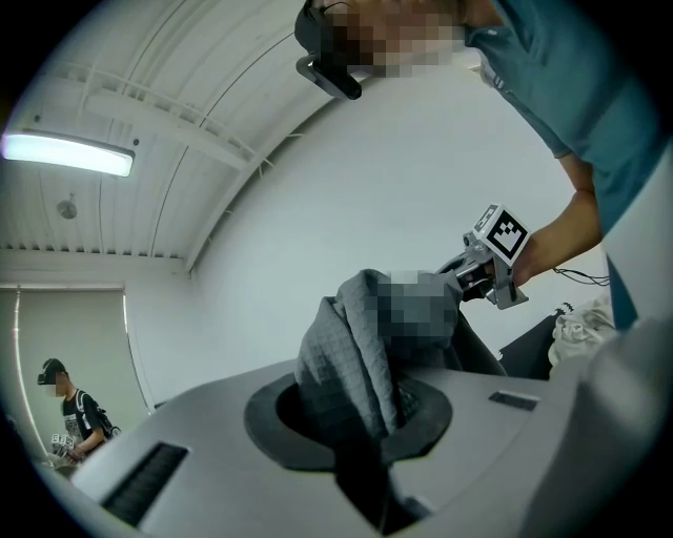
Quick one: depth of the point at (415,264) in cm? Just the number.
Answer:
77.8
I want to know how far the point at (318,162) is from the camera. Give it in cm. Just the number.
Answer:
100.9
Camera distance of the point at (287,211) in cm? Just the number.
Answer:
111.3
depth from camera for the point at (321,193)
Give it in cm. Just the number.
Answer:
100.6
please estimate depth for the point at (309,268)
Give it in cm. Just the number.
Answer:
106.1
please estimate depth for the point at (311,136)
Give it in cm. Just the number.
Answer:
102.3
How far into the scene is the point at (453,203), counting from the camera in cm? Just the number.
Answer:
68.9
